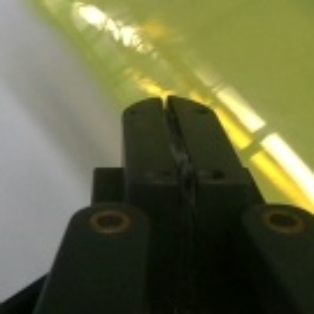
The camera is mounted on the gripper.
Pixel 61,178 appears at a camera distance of 17.7 centimeters.
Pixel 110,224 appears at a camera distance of 7.4 centimeters.
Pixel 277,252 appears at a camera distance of 6.8 centimeters.
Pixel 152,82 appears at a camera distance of 18.7 centimeters.
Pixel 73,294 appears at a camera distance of 5.9 centimeters.
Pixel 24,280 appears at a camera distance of 16.7 centimeters.
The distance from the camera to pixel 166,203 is 8.0 centimeters.
